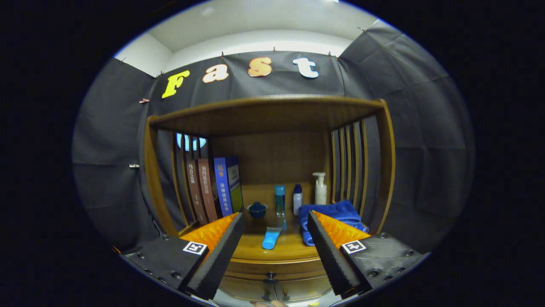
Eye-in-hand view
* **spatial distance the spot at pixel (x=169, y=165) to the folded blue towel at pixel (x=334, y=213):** 1.143 m
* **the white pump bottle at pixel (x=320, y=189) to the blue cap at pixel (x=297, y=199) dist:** 0.094 m
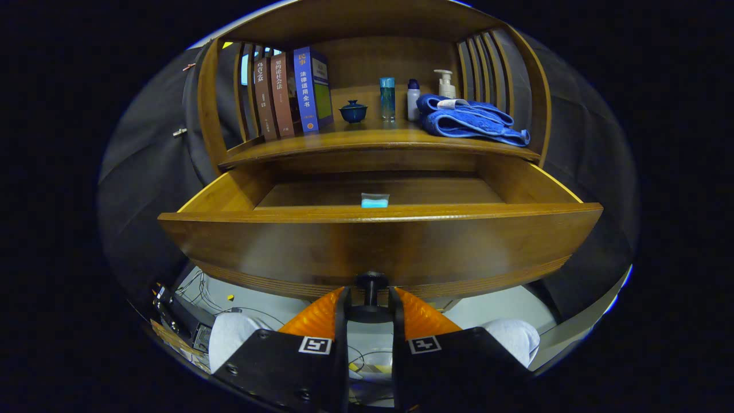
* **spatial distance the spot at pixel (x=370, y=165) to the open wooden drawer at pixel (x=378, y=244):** 0.311 m
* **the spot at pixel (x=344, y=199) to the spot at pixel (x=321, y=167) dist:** 0.142 m
